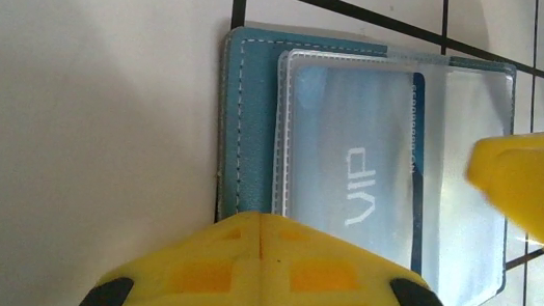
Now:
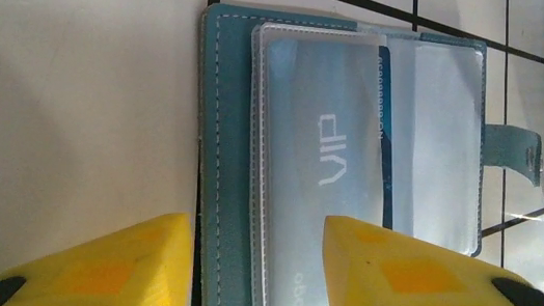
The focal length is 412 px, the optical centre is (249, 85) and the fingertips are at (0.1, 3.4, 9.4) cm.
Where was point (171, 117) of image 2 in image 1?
[188, 152]
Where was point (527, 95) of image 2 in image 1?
out of view
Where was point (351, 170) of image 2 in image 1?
[379, 208]
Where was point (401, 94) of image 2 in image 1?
[430, 124]
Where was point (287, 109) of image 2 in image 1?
[313, 143]
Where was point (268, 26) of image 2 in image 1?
[296, 52]
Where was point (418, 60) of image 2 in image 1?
[449, 87]
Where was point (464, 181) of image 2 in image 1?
[491, 214]
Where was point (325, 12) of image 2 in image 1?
[353, 35]
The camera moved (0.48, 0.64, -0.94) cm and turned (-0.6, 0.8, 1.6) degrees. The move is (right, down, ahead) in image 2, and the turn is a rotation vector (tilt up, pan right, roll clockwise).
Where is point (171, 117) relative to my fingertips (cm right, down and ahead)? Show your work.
In image 1: (188, 152)
Lens distortion: small
Without the rotation = (188, 152) rotated by (0.6, -0.8, -1.6) degrees = (184, 149)
Parallax in y = 149 − 117 = 32 px
Pixels from centre = 149 − 85 = 64 px
Depth = (focal length × move down − pixels from centre × move ahead) ÷ parallax = (412 × 0.64 − 64 × (-0.94)) ÷ 32 = (263.68 − (-60.16)) ÷ 32 = 323.84 ÷ 32 = 10.1 cm
Right of the camera = (x − centre x) × depth ÷ focal length = (171 − 249) × 10.1 ÷ 412 = -1.9 cm
Down from the camera = (y − centre y) × depth ÷ focal length = (117 − 85) × 10.1 ÷ 412 = 0.8 cm
From the fingertips = (right, down, depth) − fingertips = (-1.9, 0.8, 10.1) − (0.1, 3.4, 9.4) = (-2.0, -2.6, 0.7) cm
Is that point where the fingertips would close? no
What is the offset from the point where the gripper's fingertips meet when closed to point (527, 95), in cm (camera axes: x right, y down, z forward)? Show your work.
In image 1: out of view, so can't triangulate
Depth by eye ≈ 25.1 cm
Right of the camera ≈ 17.2 cm
Down from the camera ≈ 0.7 cm
From the fingertips = (right, down, depth) − fingertips = (17.2, 0.7, 25.1) − (0.1, 3.4, 9.4) = (17.1, -2.7, 15.7) cm
Is that point where the fingertips would close? no
